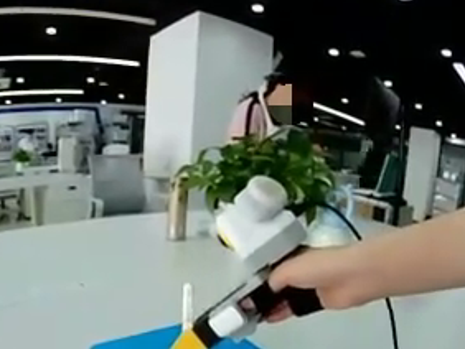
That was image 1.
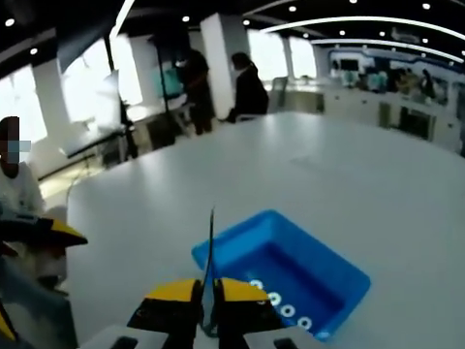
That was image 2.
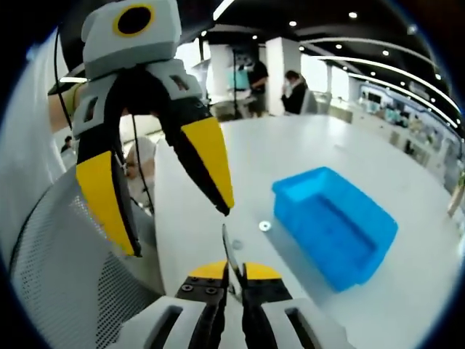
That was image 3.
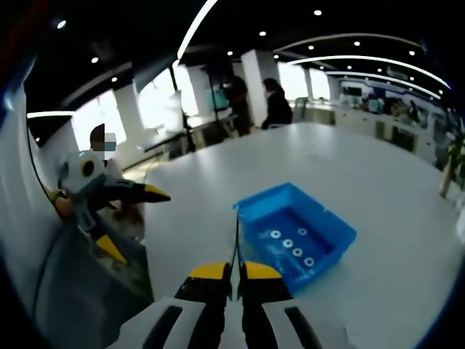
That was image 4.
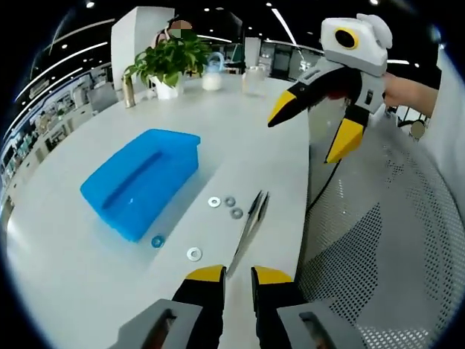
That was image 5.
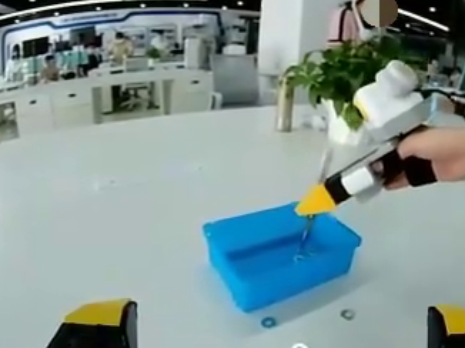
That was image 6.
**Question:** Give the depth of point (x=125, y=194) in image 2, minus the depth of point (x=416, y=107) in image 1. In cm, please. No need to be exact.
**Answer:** -453

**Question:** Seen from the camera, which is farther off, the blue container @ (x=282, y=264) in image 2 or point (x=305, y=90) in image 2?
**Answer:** point (x=305, y=90) in image 2

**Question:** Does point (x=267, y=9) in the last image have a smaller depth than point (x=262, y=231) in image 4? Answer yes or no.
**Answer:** no

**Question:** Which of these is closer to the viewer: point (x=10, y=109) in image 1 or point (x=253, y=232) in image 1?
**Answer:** point (x=253, y=232) in image 1

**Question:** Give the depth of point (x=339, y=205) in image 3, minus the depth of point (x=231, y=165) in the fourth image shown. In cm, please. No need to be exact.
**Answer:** -32

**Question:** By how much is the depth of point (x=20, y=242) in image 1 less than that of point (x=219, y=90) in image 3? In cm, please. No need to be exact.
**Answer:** 264

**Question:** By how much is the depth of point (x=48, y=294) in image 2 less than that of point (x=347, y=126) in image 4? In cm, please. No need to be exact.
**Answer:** 170

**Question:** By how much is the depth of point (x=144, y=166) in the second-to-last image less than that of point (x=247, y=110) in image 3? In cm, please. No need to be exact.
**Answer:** 193

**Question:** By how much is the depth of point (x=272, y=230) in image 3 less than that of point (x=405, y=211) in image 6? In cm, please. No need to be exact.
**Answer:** 28

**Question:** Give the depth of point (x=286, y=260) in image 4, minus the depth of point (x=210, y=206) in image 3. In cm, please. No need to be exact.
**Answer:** -5

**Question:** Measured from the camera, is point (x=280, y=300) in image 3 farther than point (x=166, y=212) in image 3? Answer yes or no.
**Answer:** no

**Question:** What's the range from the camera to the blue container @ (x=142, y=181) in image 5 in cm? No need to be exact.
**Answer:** 23

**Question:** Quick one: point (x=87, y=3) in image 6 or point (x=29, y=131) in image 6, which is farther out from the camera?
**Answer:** point (x=87, y=3) in image 6

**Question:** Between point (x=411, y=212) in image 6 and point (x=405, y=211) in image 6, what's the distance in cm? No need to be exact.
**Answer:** 1

